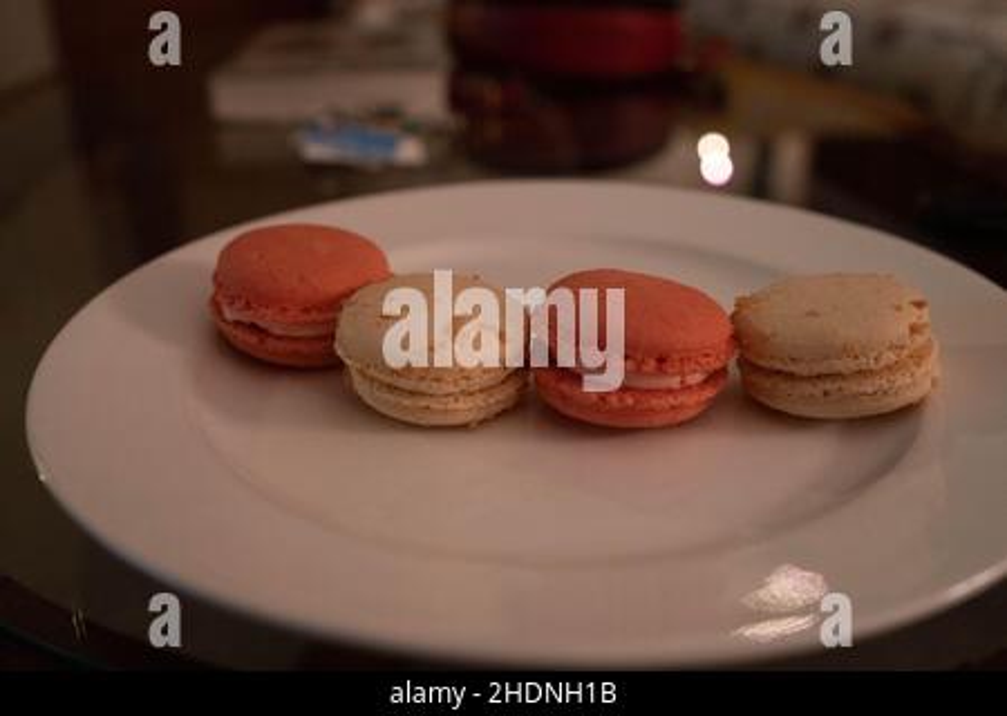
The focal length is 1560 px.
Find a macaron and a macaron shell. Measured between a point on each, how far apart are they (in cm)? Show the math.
Macaron: pixel (835, 345), depth ~ 36.1 cm
Macaron shell: pixel (625, 401), depth ~ 36.2 cm
Offset in the image plane ~ 5.0 cm
Depth offset = 36.2 - 36.1 = 0.1 cm
Total distance = sqrt(offset in the image plane**2 + depth offset**2) = sqrt(5.0**2 + 0.1**2) = 5.0 cm
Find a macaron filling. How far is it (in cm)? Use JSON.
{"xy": [663, 381], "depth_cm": 36.2}
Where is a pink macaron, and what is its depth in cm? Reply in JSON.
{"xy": [652, 354], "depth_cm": 35.8}
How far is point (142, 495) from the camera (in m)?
0.327
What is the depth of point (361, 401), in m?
0.381
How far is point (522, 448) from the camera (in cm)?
36.4
